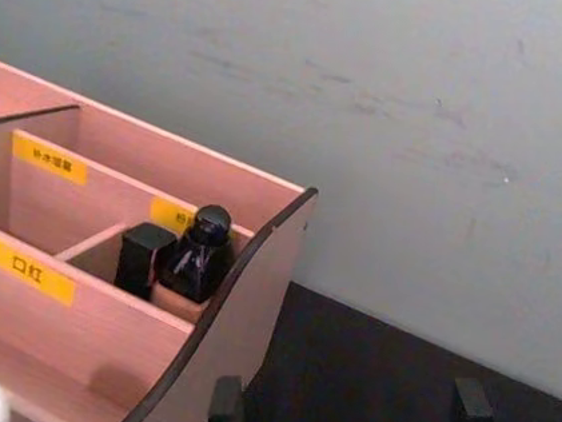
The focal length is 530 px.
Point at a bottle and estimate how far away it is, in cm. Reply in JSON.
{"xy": [198, 266], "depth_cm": 23.4}
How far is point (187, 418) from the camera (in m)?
0.240
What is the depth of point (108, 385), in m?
0.246
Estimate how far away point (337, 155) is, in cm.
42.8
